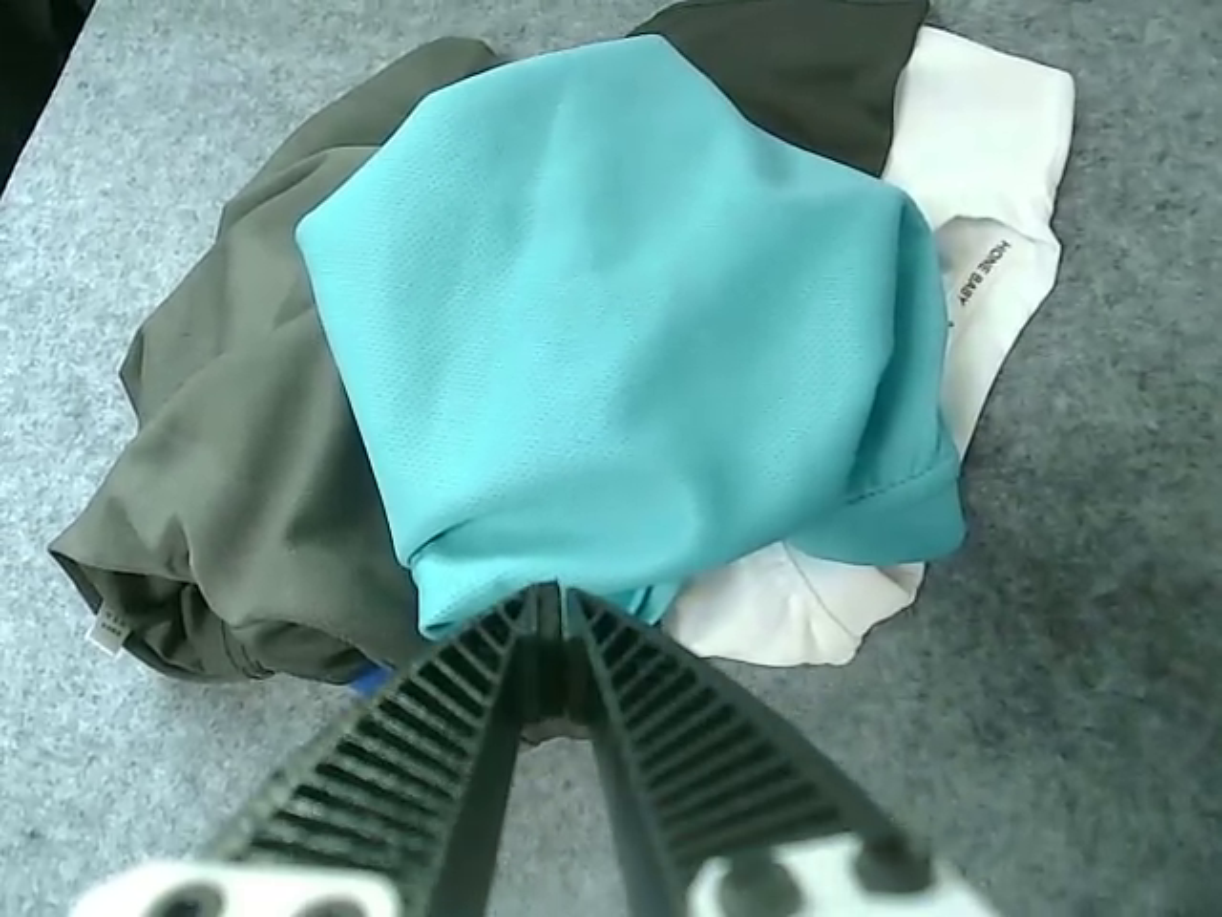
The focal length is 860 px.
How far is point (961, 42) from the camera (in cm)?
28.8
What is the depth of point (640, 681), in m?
0.107
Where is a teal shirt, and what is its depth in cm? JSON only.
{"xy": [634, 329], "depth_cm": 19.8}
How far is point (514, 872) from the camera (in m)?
0.267
